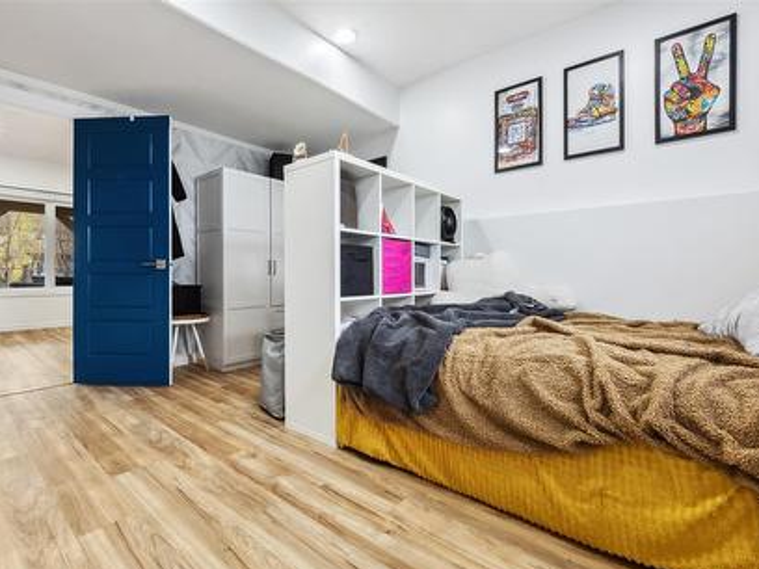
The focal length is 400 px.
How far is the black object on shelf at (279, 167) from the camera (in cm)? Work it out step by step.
Edges: (280, 152), (280, 180)
Actual size ≈ 28.4 cm
Size in the image = 180 - 152 = 28 px
Depth = focal length × actual size / size in the image = 400 × 28.4 / 28 = 405.7 cm
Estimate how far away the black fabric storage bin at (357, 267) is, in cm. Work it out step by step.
Edges: (356, 244), (357, 296)
Actual size ≈ 26.8 cm
Size in the image = √((357 - 356)² + (296 - 244)²) = 52 px
Depth = focal length × actual size / size in the image = 400 × 26.8 / 52 = 206.2 cm
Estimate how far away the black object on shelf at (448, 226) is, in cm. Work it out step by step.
Edges: (450, 205), (449, 243)
Actual size ≈ 27.8 cm
Size in the image = √((450 - 449)² + (243 - 205)²) = 38 px
Depth = focal length × actual size / size in the image = 400 × 27.8 / 38 = 292.6 cm
